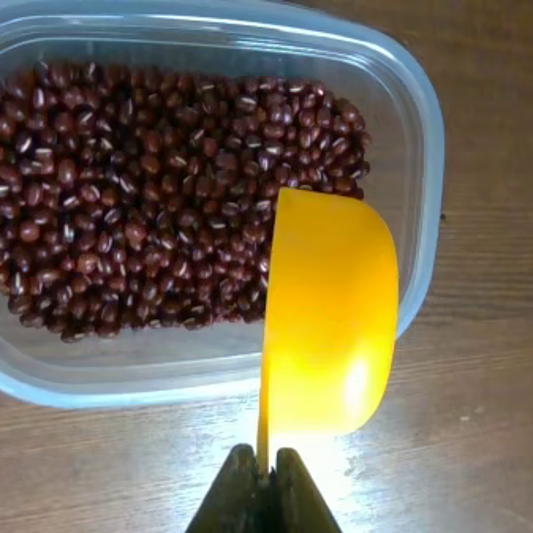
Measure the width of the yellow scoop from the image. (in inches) It measures about 1.1 inches.
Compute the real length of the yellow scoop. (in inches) I'd say 2.0 inches.
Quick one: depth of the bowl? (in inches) I'd estimate 6.0 inches.
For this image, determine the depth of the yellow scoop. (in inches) 4.1 inches or so.
